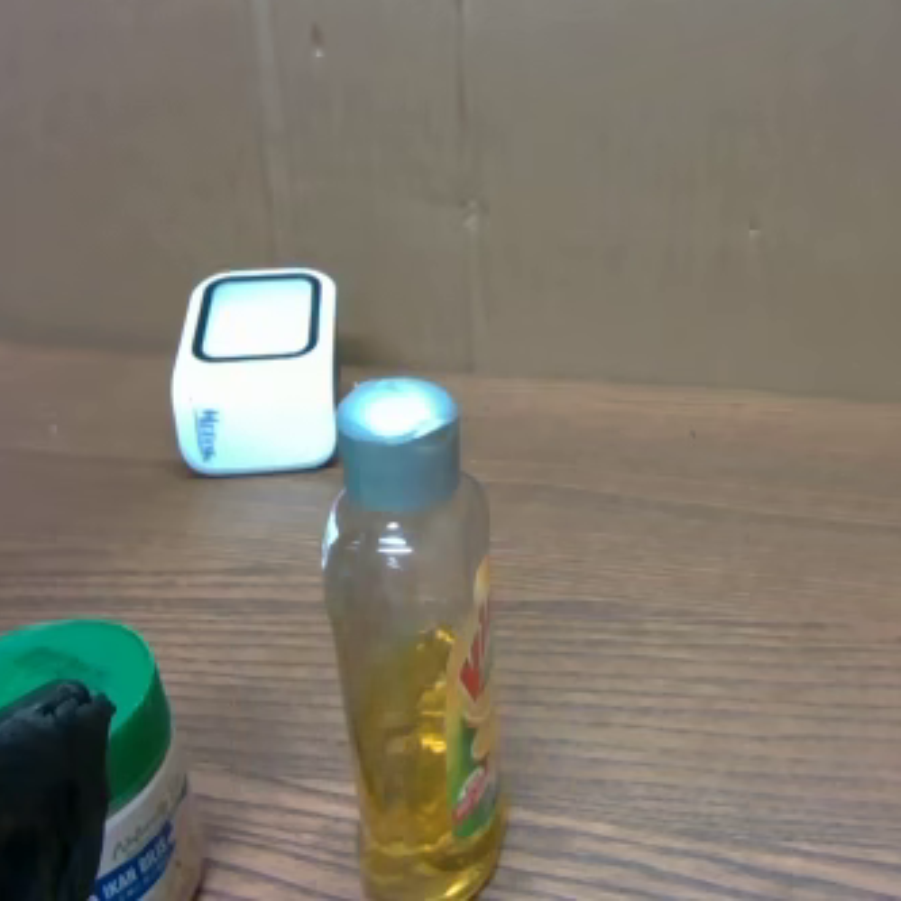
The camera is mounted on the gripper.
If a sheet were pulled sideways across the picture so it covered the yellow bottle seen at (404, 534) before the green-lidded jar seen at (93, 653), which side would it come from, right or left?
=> right
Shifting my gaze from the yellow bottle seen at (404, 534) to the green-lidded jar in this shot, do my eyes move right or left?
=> left
